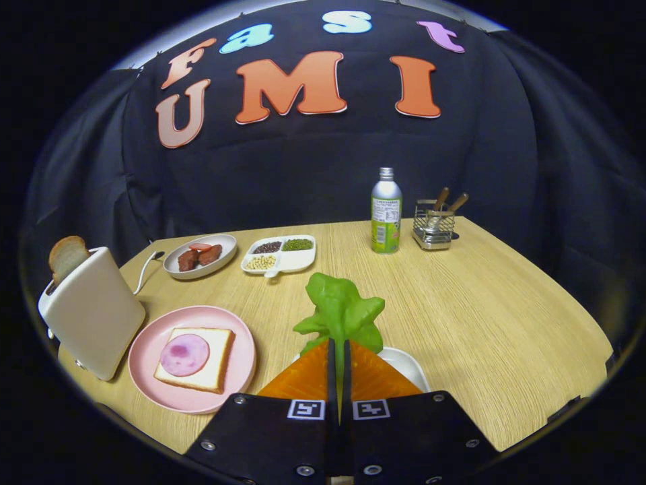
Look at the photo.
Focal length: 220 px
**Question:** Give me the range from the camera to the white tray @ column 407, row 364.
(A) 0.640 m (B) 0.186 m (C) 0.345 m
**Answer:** B

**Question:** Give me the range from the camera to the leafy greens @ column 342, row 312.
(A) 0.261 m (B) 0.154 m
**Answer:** B

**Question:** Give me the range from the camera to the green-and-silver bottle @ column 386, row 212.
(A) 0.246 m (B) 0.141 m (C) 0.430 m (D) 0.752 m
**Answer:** C

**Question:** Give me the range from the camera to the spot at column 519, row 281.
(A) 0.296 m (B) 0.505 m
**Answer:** A

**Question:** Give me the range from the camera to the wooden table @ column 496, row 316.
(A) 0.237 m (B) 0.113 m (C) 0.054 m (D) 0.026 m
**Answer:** A

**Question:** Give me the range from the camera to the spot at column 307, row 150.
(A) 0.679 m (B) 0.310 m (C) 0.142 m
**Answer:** A

